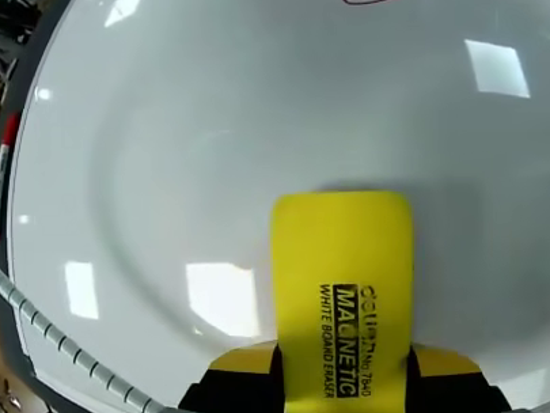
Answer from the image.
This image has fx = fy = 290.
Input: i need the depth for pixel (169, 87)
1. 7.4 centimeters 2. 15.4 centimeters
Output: 2.
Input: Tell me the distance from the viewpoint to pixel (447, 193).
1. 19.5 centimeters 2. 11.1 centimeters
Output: 2.
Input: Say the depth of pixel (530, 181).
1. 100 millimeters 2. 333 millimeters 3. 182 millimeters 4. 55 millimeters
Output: 1.
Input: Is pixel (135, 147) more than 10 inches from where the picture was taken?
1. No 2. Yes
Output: 1.
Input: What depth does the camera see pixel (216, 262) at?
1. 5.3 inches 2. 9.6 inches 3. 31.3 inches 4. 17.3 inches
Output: 1.
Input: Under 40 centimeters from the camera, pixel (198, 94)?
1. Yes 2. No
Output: 1.
